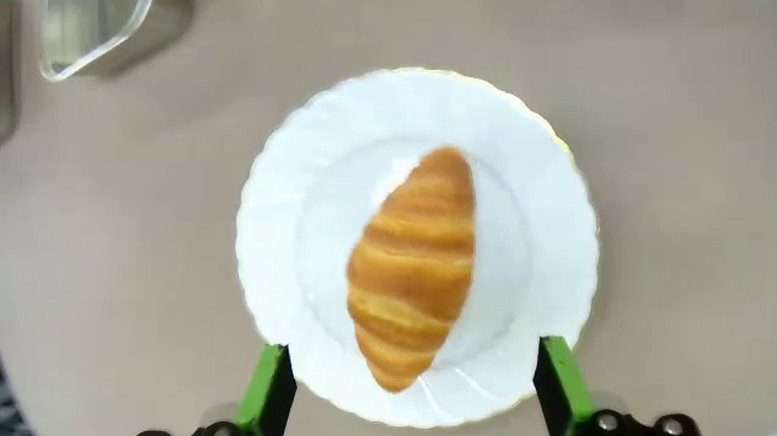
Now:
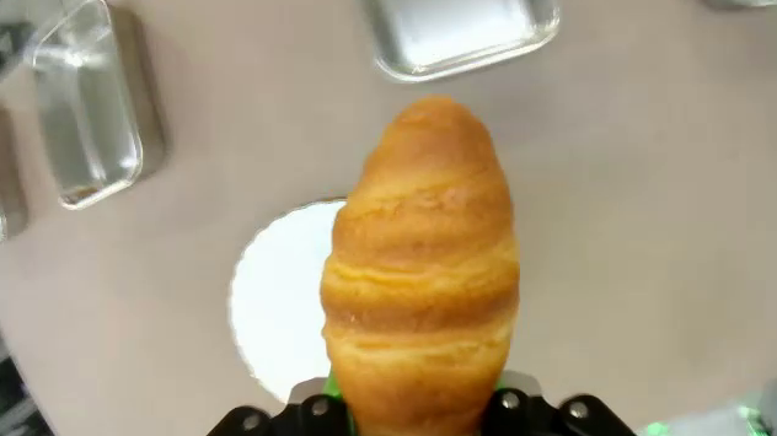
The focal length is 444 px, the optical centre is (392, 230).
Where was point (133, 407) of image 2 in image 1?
[102, 373]
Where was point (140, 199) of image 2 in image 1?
[144, 83]
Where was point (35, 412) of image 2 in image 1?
hidden
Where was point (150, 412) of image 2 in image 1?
[121, 381]
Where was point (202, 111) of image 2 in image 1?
out of view
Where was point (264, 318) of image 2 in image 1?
[285, 243]
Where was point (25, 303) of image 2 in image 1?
out of view
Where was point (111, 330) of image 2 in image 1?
[85, 266]
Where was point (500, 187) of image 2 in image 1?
moved
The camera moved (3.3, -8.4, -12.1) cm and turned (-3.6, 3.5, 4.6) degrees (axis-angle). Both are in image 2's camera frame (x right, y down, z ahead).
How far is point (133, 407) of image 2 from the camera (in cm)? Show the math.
Match in image 1: (102, 373)
Lens distortion: too large to triangulate
Depth by eye ≈ 47.9 cm
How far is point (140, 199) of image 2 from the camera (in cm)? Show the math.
Match in image 1: (144, 83)
Lens distortion: too large to triangulate
Depth by eye ≈ 39.5 cm
